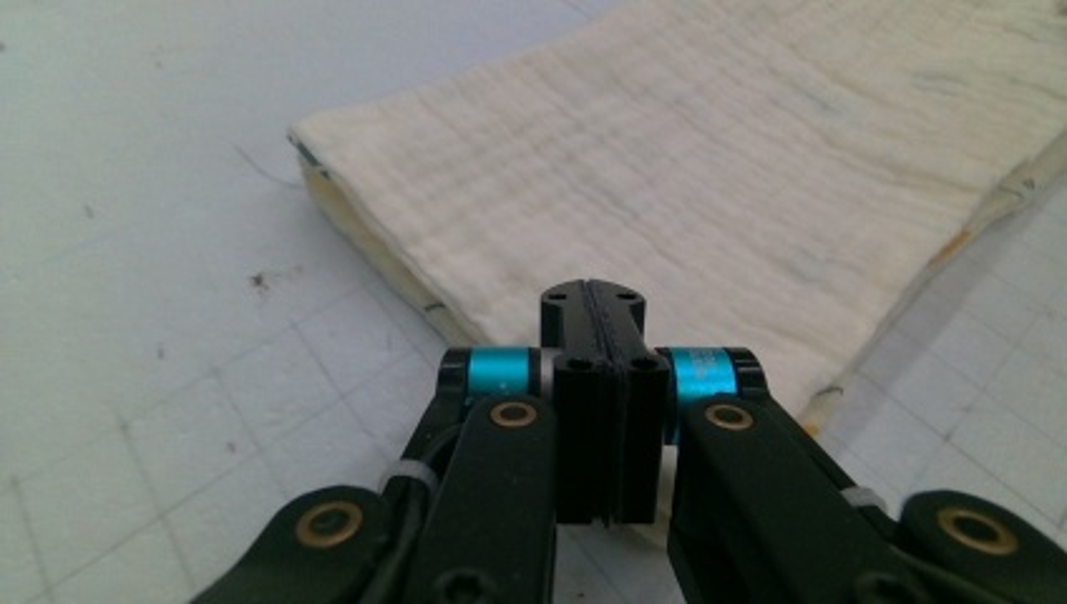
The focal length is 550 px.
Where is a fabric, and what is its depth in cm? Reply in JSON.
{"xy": [746, 157], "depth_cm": 17.3}
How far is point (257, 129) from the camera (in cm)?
17.0
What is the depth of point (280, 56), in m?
0.19
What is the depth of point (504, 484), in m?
0.06
